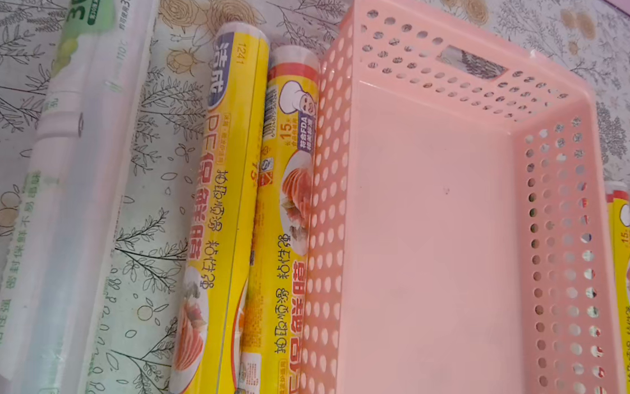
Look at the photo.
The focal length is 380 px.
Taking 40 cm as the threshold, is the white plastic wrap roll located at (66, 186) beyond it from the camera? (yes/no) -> No
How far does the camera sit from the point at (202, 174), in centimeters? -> 23.3
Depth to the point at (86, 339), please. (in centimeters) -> 19.3
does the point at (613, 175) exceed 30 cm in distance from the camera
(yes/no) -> Yes
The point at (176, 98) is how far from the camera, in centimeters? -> 27.3
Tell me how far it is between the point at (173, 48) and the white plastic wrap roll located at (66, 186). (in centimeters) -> 13.1
